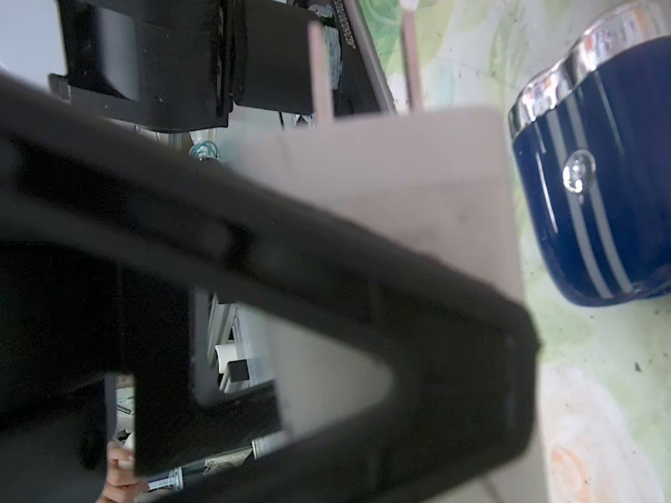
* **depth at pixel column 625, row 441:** 13.4cm
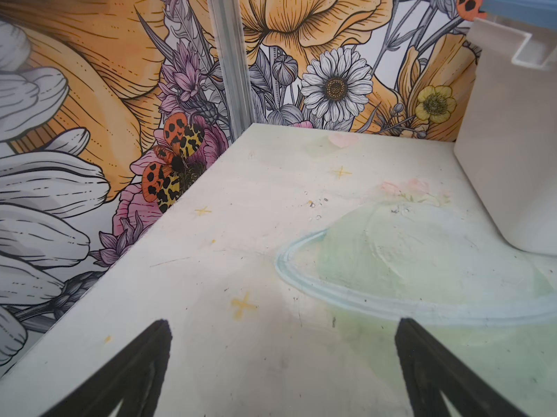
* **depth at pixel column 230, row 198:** 31.0cm
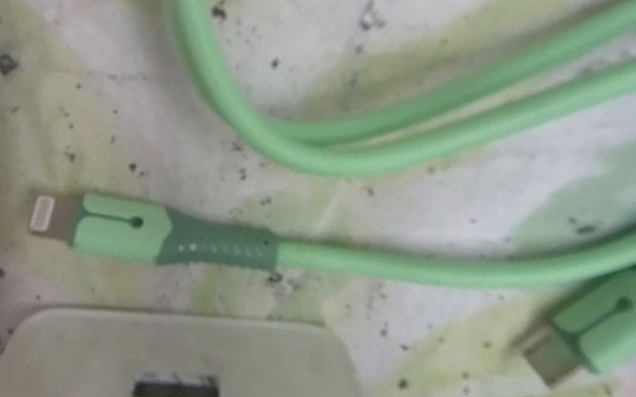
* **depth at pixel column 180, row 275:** 9.1cm
